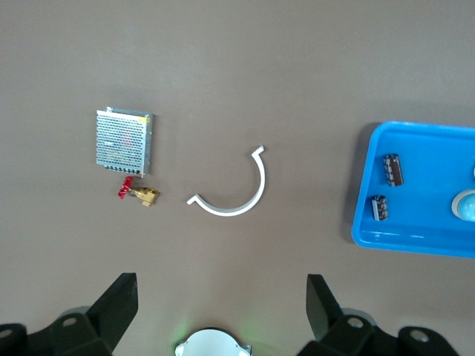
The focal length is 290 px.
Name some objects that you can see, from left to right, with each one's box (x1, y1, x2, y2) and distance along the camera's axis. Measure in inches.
1. silver metal power supply: [96, 107, 154, 177], 22.6 in
2. brass valve: [118, 176, 160, 207], 24.2 in
3. white curved plastic part: [187, 145, 265, 217], 24.3 in
4. blue plastic tray: [352, 122, 475, 258], 22.8 in
5. black cylindrical capacitor: [371, 195, 389, 221], 23.0 in
6. black cylindrical capacitor: [383, 154, 404, 187], 22.0 in

